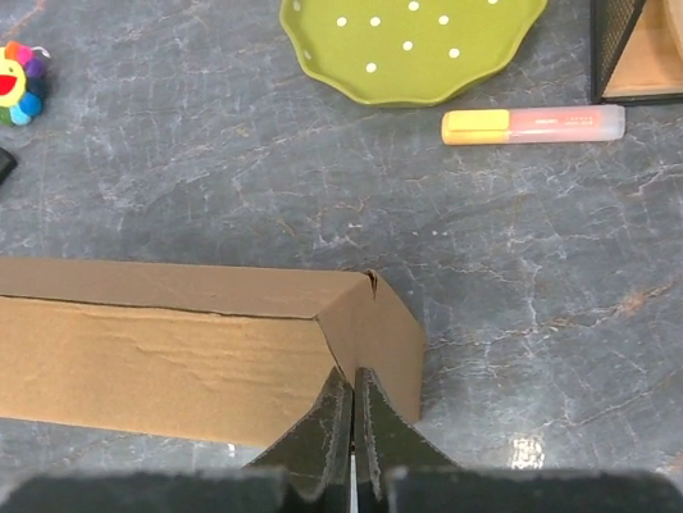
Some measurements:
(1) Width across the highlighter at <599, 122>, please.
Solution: I'd say 2.3 centimetres.
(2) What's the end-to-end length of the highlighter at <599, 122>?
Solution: About 11.8 centimetres.
